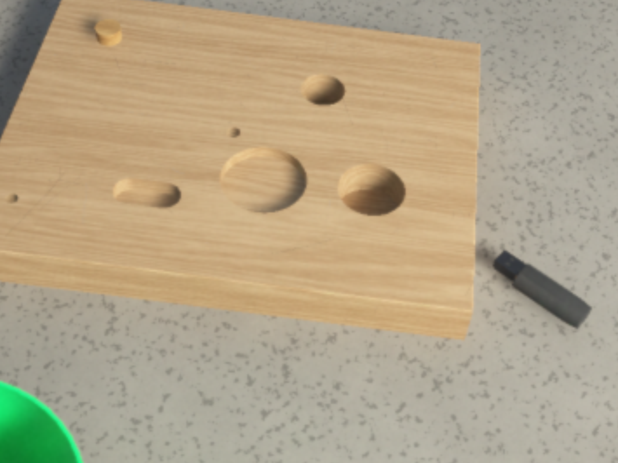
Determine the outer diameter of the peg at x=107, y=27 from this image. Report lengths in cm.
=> about 1.2 centimetres
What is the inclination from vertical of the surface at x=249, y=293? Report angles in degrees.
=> about 0°
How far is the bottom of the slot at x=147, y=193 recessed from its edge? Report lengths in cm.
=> about 0.7 centimetres
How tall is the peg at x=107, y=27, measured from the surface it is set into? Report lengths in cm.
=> about 0.7 centimetres
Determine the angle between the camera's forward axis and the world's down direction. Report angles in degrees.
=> about 38°
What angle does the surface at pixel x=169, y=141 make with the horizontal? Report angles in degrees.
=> about 0°
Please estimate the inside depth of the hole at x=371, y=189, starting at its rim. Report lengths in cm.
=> about 1.8 centimetres
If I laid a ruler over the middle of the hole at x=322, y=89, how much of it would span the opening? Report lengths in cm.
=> about 2.1 centimetres
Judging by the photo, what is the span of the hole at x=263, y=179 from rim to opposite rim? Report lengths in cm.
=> about 3.8 centimetres
